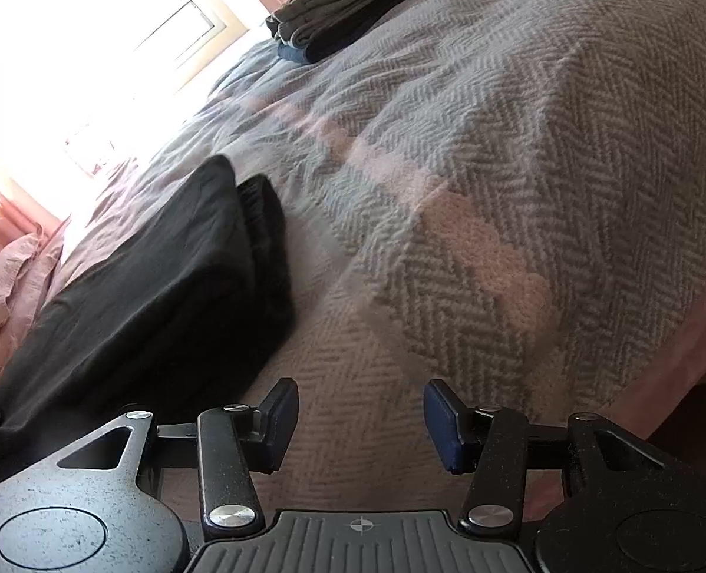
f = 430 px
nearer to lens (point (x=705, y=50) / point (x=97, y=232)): point (x=705, y=50)
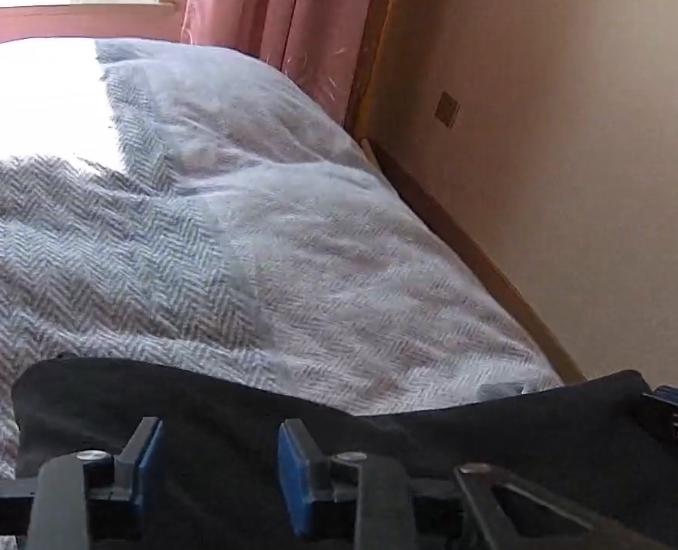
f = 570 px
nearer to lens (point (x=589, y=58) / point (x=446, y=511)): point (x=446, y=511)
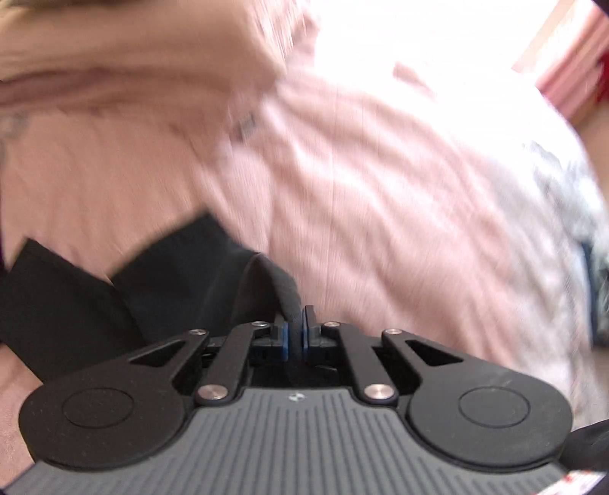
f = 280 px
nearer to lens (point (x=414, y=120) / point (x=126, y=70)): point (x=126, y=70)
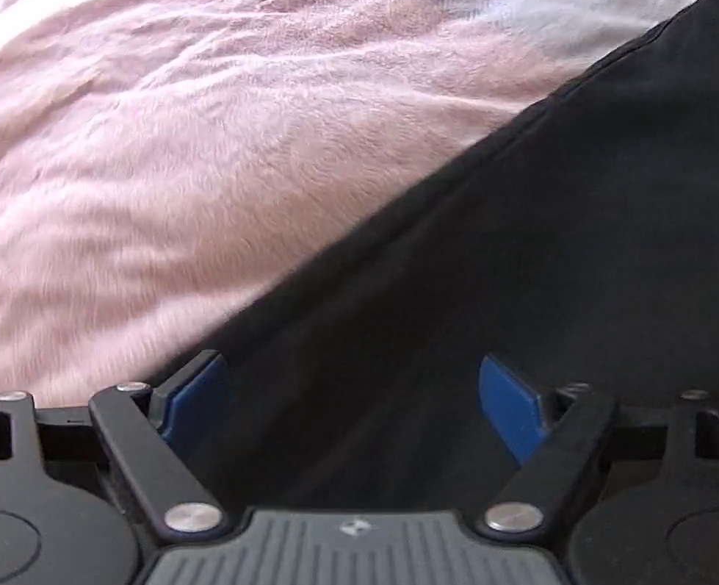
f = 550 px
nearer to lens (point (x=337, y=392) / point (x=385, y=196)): point (x=337, y=392)
